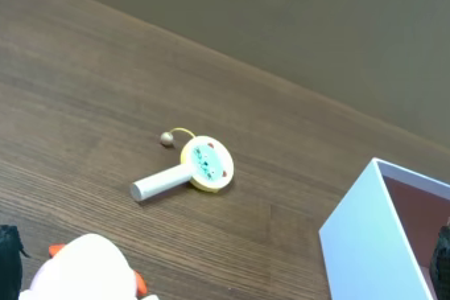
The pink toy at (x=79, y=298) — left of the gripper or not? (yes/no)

Yes

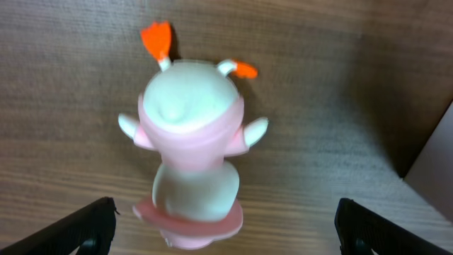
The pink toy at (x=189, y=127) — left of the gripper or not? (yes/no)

Yes

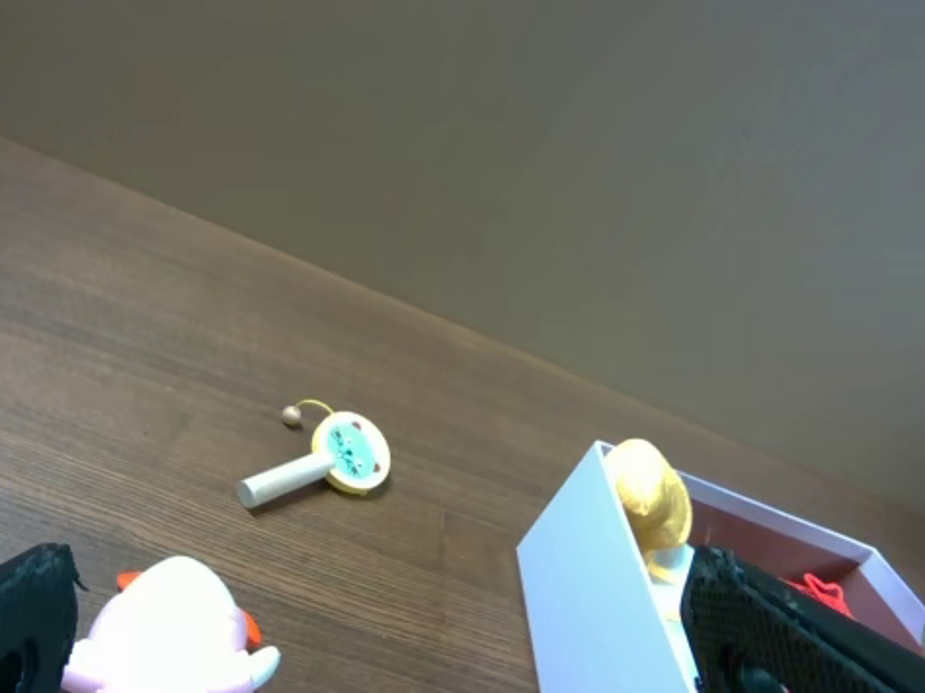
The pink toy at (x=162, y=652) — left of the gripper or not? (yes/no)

Yes

